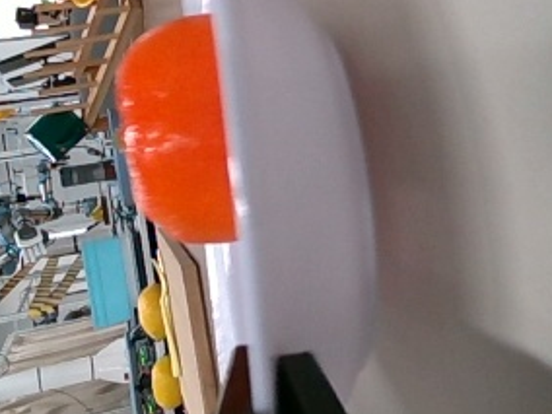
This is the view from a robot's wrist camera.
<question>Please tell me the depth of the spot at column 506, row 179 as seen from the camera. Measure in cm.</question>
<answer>15.3</answer>
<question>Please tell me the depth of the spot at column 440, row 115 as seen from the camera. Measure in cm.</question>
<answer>17.6</answer>
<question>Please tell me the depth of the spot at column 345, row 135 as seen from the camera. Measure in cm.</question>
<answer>17.2</answer>
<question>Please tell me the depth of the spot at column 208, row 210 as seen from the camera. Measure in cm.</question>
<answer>20.3</answer>
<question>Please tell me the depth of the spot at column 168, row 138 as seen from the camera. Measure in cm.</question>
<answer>19.5</answer>
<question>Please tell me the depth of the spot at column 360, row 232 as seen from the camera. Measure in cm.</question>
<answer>17.6</answer>
